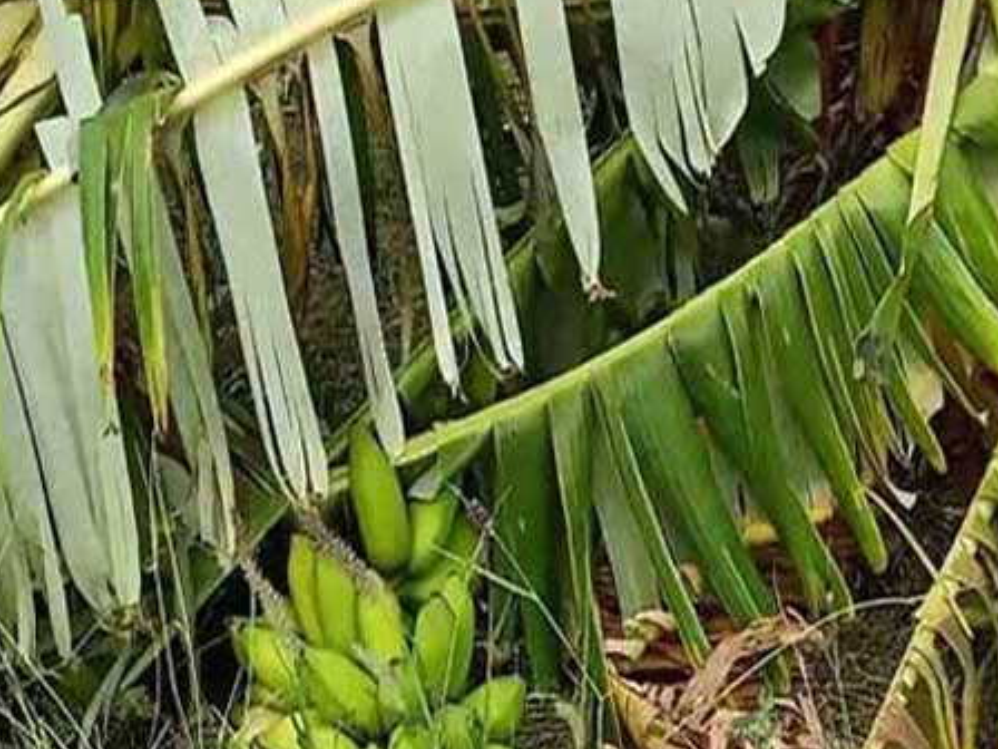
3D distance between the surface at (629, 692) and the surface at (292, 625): 41 cm
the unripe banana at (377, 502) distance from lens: 388 cm
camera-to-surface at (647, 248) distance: 413 cm
